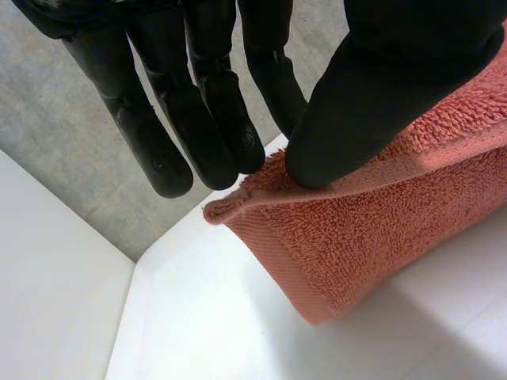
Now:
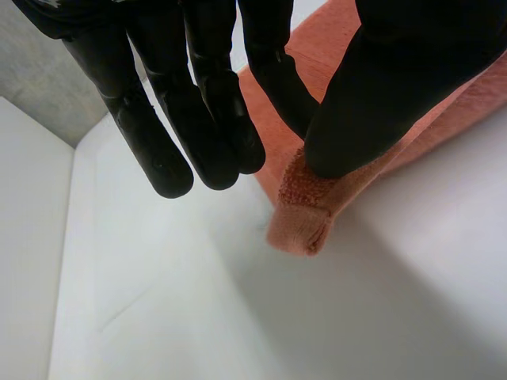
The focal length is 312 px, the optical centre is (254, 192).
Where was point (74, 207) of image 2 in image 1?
[121, 342]
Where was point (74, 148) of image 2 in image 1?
[135, 263]
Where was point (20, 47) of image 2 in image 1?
[100, 170]
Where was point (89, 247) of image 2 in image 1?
out of view
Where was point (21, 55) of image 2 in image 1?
[100, 176]
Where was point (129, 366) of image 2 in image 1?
out of view
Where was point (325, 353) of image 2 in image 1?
out of view
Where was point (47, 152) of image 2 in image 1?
[107, 270]
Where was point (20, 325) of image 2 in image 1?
out of view
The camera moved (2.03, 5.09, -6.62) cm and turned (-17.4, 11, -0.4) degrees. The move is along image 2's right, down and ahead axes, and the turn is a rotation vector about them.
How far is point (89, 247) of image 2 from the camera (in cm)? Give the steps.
Same point in image 1: out of view, so can't triangulate
Depth by eye ≈ 39.0 cm
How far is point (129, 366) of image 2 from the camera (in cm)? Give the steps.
Same point in image 1: out of view, so can't triangulate
Depth by eye ≈ 25.3 cm
